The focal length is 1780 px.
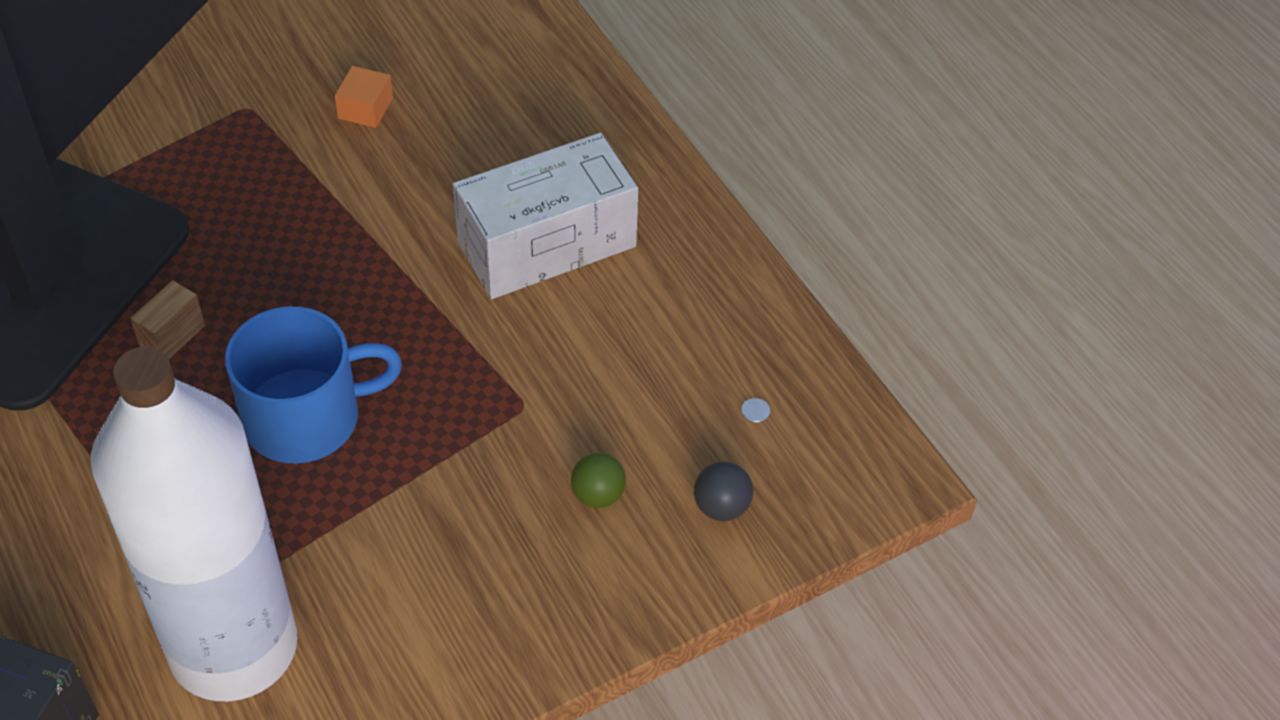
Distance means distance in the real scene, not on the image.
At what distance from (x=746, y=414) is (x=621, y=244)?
0.186 metres

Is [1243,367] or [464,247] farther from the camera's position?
[1243,367]

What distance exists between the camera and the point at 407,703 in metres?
1.187

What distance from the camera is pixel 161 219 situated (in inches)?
56.15

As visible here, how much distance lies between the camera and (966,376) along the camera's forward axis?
7.952 ft

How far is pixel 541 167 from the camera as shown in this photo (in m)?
1.388

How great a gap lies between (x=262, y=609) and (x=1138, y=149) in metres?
1.916

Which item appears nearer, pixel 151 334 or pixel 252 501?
pixel 252 501

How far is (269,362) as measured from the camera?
1.327 meters

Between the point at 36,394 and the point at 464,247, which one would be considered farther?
the point at 464,247

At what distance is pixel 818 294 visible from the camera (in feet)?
8.217

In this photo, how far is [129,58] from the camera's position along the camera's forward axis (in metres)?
1.400

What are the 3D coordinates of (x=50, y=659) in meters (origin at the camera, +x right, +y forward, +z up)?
(-0.370, 1.116, -0.188)

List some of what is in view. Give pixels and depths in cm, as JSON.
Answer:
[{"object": "box", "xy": [546, 215], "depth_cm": 135.8}, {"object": "bottle", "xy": [194, 530], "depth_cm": 101.9}]

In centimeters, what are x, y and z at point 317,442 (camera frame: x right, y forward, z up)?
(-23.4, 128.7, -6.0)

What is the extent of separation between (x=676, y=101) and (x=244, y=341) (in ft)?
5.022

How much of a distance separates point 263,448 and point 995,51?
71.70 inches

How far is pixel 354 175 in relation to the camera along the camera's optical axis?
4.837 ft
